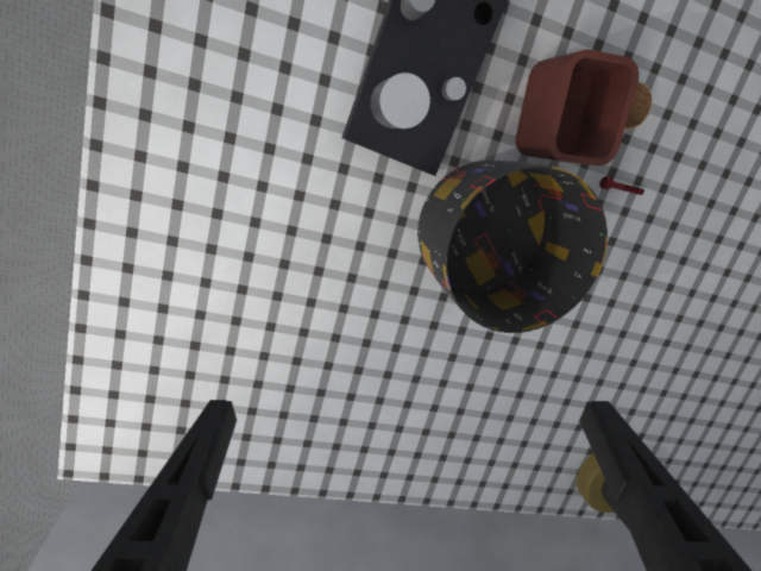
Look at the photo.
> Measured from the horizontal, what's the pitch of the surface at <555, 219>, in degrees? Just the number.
87
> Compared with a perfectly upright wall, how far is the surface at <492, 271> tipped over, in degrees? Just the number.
90
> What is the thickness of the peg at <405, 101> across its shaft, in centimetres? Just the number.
3
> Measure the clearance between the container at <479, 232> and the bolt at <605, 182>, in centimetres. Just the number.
6
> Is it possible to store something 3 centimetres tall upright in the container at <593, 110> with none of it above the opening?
yep
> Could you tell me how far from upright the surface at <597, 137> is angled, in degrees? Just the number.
0
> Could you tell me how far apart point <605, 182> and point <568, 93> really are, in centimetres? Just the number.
9
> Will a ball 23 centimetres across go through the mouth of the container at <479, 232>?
nope
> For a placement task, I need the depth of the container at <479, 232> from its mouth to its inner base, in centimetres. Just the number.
8
